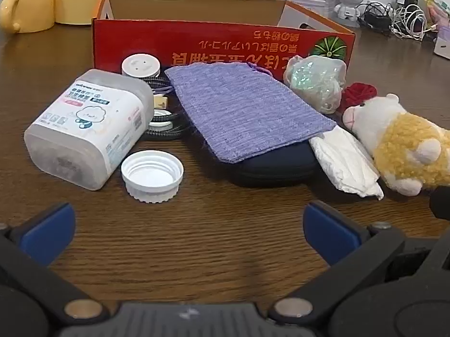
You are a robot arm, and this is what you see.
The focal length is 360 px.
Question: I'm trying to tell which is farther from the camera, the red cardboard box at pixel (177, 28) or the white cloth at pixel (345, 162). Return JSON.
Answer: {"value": "red cardboard box"}

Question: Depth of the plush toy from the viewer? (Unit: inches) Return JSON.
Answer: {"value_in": 8.9}

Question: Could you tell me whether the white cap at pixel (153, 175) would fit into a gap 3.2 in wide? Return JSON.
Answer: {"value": true}

